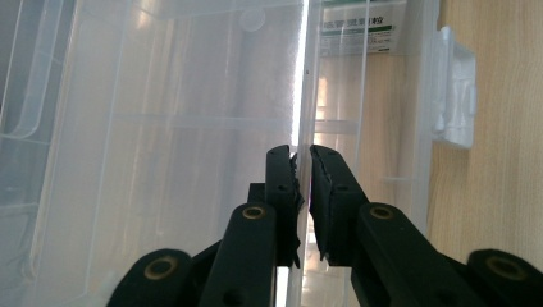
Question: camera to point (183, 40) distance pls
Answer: 21.7 centimeters.

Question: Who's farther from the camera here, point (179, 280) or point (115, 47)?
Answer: Point (115, 47).

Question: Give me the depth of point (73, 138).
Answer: 23.4 centimeters.

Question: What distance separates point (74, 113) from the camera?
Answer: 23.7 centimeters.

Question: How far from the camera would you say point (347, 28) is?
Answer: 22.7 centimeters.

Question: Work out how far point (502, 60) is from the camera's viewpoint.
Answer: 23.1 centimeters.

